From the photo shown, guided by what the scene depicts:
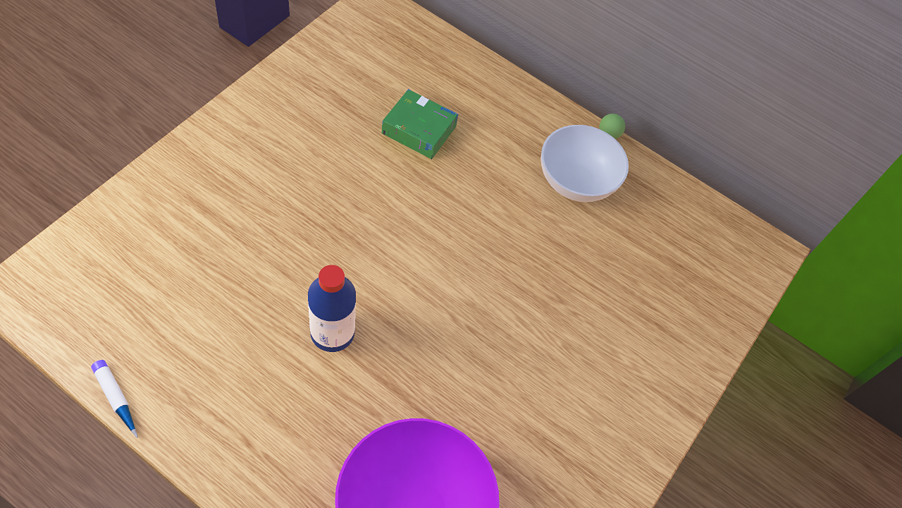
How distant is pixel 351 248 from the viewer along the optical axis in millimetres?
1184

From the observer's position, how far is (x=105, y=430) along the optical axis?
1.961m

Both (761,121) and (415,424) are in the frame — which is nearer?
(415,424)

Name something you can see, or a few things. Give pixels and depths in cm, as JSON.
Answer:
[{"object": "bowl", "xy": [583, 163], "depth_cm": 130.2}, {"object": "ball", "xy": [612, 125], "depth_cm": 130.7}]

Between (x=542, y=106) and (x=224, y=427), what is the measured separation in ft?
2.288

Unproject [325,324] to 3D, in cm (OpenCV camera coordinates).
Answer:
(-15.2, 8.6, 103.3)

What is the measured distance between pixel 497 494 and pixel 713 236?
1.778 feet

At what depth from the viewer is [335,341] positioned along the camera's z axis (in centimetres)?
107.3

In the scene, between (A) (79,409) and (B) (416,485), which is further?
(A) (79,409)

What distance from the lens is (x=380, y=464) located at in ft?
3.331

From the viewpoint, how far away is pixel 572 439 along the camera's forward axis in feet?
3.528

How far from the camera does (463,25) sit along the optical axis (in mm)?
1488

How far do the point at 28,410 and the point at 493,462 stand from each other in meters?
1.383

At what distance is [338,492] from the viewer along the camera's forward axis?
0.949m

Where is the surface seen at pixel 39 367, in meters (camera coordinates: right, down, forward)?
(-0.509, 0.140, 1.048)

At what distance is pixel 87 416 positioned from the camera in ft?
6.473

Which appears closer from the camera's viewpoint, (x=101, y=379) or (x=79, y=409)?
(x=101, y=379)

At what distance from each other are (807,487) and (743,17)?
138.3cm
